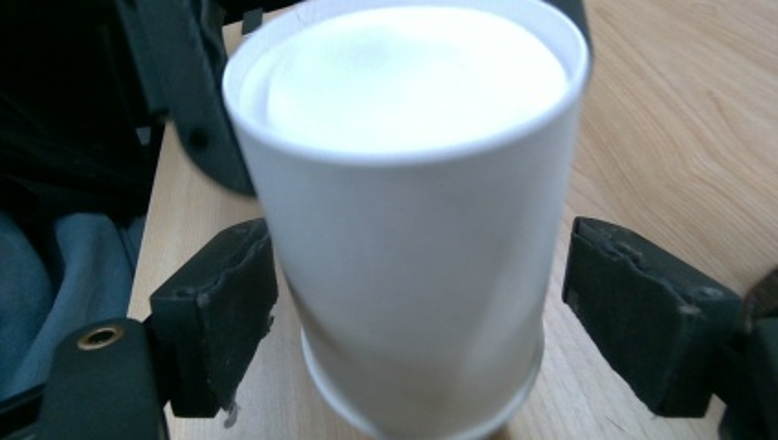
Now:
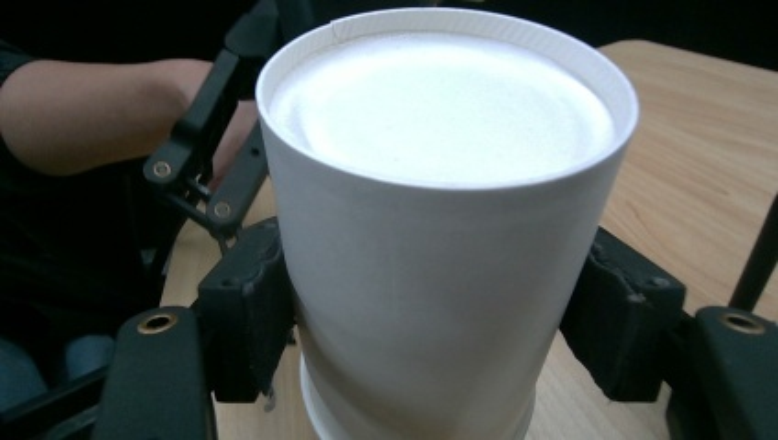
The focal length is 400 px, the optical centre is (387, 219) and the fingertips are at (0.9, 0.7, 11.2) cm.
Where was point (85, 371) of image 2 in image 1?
[77, 249]
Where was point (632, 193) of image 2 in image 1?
[714, 80]
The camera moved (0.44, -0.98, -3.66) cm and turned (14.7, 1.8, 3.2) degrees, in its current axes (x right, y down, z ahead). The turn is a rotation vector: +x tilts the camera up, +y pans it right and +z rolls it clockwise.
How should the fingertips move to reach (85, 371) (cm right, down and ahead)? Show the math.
Match in image 1: (77, 249)
Lens distortion: small
Corrected for the turn = (77, 249) rotated by (-14.7, -1.8, -3.2) degrees = (42, 379)
Shift in x = 42 - 85 = -43 px
Pixels from centre = 42 - 387 = -345 px
Depth = (focal length * move right - pixels from centre * move ahead) / shift = (400 * 0.44 - (-345) * (-3.66)) / (-43) = (176 - 1262.7) / (-43) = -1086.7 / (-43) = 25.3 cm
Right of the camera ≈ -19.4 cm
Down from the camera ≈ 9.7 cm
Offset = (right, down, depth) - fingertips = (-19.4, 9.7, 25.3) - (0.9, 0.7, 11.2) = (-20.3, 9.0, 14.1) cm
Between the fingers? no
